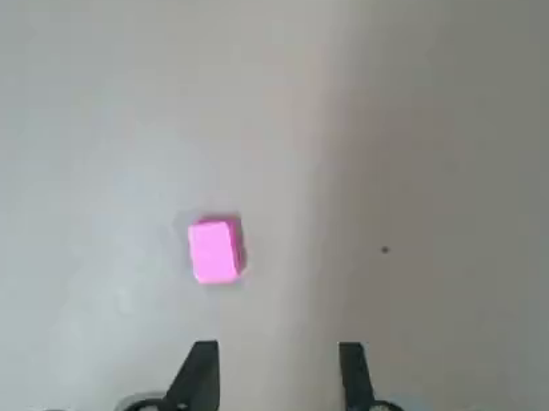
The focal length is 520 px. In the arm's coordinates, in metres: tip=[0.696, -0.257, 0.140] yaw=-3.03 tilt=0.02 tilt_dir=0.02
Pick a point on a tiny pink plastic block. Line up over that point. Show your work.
Tiny pink plastic block: pixel (215, 249)
Going straight down, the gripper lands at: (302, 258)
Offset right in the image ≈ -0.047 m
Offset up in the image ≈ 0.008 m
Image right, in the arm's axes = (cos(yaw), sin(yaw)) = (cos(-3.03), sin(-3.03)) = (-0.994, -0.111)
Image up, in the arm's axes = (-sin(yaw), cos(yaw)) = (0.111, -0.994)
Move = offset right · image right + offset up · image up = -0.047 · (-0.994, -0.111) + 0.008 · (0.111, -0.994) = (0.048, -0.003) m
Goal = tip + move = (0.696, -0.257) + (0.048, -0.003) = (0.744, -0.260) m
Length of the move = √(0.048² + (-0.003)²) = 0.048 m
Lined up before moving (within 0.02 m)? 0.048 ≥ 0.02, so no
